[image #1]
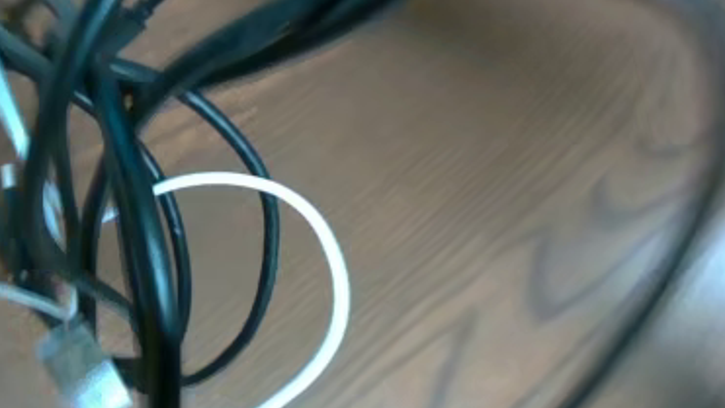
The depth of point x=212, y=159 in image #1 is 36.5 cm.
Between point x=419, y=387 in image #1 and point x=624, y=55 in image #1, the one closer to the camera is point x=419, y=387 in image #1.
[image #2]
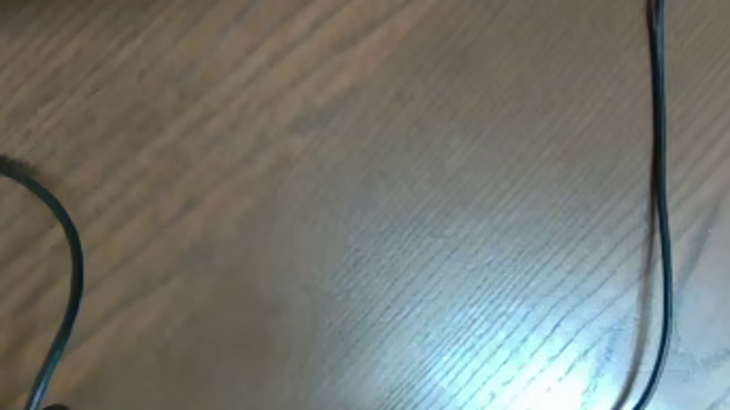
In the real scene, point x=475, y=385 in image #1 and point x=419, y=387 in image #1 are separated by 4.0 cm, point to point.
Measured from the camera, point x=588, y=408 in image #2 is 35.6 cm away.
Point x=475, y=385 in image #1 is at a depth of 39.5 cm.
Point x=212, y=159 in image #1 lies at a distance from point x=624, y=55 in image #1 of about 36.0 cm.
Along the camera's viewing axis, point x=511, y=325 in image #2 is 34.9 cm out.
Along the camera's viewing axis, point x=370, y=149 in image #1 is 41.7 cm out.
